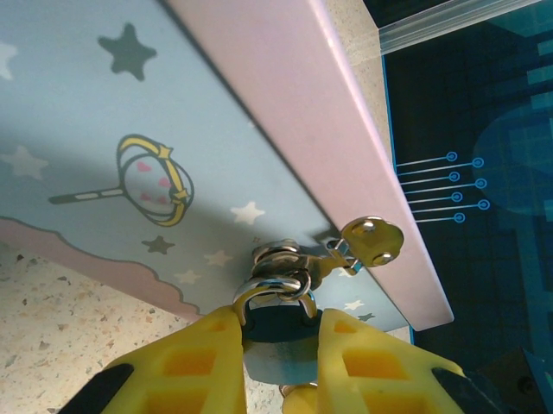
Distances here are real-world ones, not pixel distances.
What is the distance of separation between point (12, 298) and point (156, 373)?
74 millimetres

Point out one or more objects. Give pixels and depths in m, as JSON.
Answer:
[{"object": "padlock", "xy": [276, 328], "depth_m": 0.085}]

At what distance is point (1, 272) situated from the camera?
0.335 ft

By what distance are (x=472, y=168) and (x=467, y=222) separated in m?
0.10

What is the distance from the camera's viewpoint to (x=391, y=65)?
0.68 m

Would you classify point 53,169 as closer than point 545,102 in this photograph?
Yes

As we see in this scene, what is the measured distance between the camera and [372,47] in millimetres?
575

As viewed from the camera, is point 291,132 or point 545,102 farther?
point 545,102

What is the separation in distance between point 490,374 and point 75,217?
0.17m

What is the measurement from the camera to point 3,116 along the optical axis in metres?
0.06

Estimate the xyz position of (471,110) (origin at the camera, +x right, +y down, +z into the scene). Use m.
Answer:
(0.346, -0.170, 0.592)

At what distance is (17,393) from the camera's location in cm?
10.2

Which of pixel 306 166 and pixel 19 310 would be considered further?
pixel 19 310

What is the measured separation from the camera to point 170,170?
0.237ft

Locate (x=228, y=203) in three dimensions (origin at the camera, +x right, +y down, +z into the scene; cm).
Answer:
(-1.2, -0.1, 8.1)

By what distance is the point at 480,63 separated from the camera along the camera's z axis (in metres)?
0.59

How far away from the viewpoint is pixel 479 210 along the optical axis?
1.876 ft

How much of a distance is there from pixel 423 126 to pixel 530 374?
22.79 inches
